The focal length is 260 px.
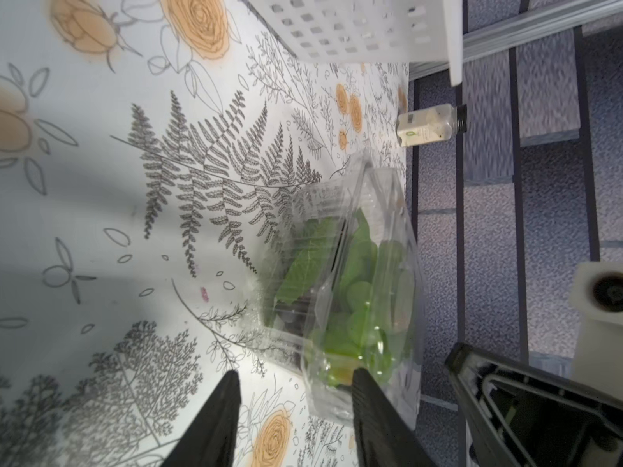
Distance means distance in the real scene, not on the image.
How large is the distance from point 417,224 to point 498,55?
0.358 meters

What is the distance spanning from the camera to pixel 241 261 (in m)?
0.149

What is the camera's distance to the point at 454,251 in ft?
1.815

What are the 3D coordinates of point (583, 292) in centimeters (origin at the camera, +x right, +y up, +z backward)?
(15.7, -3.2, -16.5)

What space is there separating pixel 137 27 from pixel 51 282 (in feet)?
0.310

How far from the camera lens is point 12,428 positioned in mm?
69

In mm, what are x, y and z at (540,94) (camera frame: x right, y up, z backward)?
(425, 243, -522)

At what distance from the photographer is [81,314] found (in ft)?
0.273

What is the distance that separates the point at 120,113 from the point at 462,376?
177 millimetres

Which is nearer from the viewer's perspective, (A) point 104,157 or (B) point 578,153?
(A) point 104,157

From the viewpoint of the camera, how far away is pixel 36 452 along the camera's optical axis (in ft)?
0.239

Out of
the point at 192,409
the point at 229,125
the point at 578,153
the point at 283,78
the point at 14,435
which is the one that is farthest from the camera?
the point at 578,153

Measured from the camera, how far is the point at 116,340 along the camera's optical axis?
0.092 meters

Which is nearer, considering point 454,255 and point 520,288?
point 520,288

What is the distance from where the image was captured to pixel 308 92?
21.5cm

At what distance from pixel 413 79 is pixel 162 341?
73.4 cm

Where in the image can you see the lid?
(396, 243)

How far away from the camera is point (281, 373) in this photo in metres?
0.181
